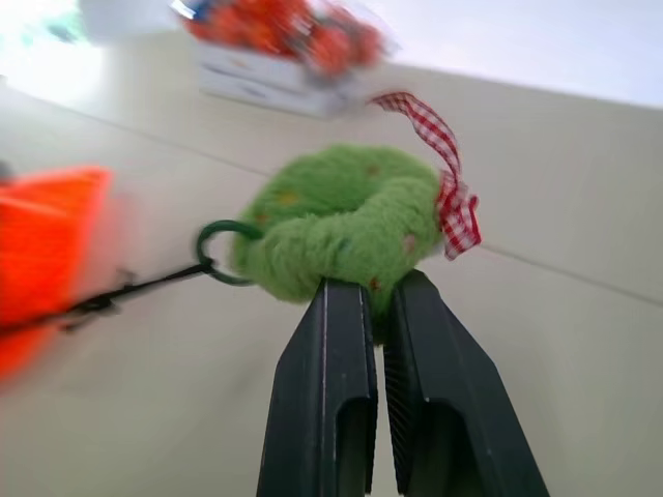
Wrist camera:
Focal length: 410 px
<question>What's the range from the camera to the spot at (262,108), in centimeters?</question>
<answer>Roughly 50.8 centimeters</answer>
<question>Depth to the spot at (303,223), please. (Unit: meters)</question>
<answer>Roughly 0.094 meters</answer>
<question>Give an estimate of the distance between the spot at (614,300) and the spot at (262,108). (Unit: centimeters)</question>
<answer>Roughly 41.7 centimeters</answer>
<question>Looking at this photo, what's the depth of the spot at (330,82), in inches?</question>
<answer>Roughly 18.1 inches</answer>
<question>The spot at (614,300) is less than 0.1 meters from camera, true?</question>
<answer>No</answer>
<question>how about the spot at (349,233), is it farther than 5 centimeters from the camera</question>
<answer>Yes</answer>
